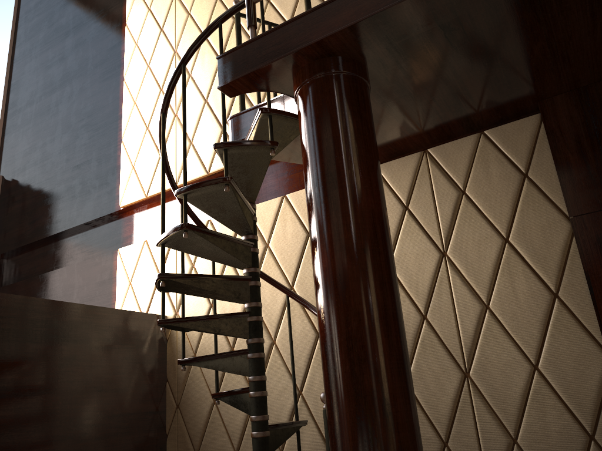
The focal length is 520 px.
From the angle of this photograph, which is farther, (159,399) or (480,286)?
(159,399)

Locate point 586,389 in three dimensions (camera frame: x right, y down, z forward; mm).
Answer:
(1181, 680, 2157)

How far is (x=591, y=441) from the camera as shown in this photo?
6.93ft

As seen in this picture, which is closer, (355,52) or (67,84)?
(355,52)

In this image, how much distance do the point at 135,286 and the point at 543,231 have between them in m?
2.68

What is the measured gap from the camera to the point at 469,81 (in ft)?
7.70

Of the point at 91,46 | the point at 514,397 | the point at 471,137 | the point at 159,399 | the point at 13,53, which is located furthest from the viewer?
the point at 13,53

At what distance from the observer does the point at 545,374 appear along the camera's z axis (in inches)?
88.6

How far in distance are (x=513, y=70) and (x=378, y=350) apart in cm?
141

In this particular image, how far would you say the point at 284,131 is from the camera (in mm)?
2477

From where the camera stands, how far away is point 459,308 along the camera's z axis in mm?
2505

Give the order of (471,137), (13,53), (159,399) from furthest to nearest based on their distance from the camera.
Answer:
(13,53)
(159,399)
(471,137)

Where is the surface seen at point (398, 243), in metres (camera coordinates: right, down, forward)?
(0.51, 0.10, 2.76)

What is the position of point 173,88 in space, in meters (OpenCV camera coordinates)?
(-0.62, -0.67, 2.55)

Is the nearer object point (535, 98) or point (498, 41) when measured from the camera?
point (498, 41)

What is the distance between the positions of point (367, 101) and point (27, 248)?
3862 millimetres

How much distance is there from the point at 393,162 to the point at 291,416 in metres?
1.50

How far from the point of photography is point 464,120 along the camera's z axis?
105 inches

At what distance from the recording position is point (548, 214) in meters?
2.40

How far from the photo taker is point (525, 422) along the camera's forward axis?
2241mm

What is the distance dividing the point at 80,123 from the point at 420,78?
11.3 feet

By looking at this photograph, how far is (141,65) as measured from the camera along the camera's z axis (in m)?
4.35

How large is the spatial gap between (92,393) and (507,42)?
2.70 metres
